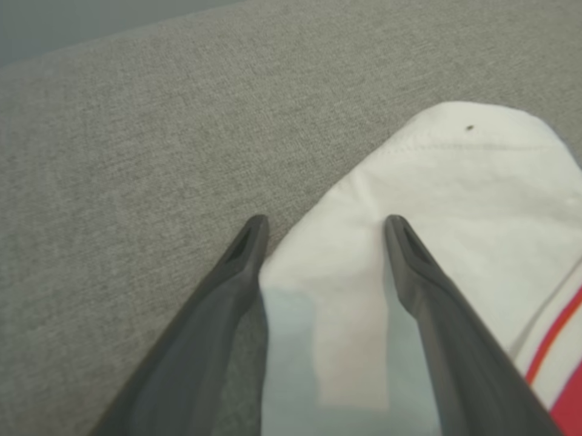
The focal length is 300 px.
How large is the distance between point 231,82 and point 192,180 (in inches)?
2.17

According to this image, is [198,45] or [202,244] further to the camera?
[198,45]

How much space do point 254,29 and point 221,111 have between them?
58 mm

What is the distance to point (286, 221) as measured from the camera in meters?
0.109

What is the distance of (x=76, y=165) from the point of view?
0.118 meters

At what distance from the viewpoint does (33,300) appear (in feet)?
0.322

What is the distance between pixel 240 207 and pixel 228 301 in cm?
4.4

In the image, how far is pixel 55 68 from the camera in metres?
0.143

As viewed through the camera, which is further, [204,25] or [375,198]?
[204,25]

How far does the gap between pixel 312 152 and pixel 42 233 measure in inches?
4.03

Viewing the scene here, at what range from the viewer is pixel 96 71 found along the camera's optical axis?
142 mm

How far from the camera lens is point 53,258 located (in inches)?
4.07

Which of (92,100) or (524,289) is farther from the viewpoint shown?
(92,100)

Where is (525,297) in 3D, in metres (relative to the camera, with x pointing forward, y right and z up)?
(0.098, 0.083, -0.028)

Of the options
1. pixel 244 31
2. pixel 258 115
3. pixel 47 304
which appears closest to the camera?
pixel 47 304

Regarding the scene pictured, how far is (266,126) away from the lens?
5.01 inches

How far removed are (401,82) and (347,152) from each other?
0.053 meters

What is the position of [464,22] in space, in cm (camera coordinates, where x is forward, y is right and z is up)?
(16.5, 10.6, 12.0)

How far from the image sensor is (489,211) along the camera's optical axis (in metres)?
0.107

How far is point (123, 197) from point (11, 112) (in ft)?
0.248

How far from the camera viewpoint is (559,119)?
0.434ft

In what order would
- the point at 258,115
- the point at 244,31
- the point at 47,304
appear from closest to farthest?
the point at 47,304 → the point at 258,115 → the point at 244,31

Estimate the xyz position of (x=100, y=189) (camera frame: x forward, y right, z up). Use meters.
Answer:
(0.114, -0.071, 0.011)
